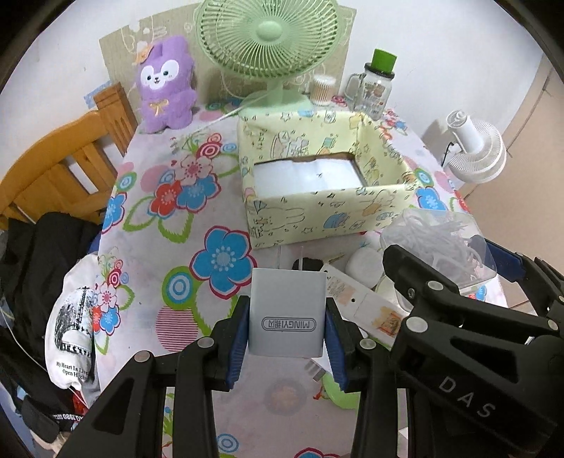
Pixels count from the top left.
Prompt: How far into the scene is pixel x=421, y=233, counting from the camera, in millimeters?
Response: I'd say 111mm.

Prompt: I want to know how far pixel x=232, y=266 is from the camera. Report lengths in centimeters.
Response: The depth is 26.3cm.

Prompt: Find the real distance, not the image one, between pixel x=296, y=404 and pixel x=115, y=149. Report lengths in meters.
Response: 0.728m or so.

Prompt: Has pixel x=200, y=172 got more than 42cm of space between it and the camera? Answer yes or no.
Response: no

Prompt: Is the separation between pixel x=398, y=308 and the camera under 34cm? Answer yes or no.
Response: yes

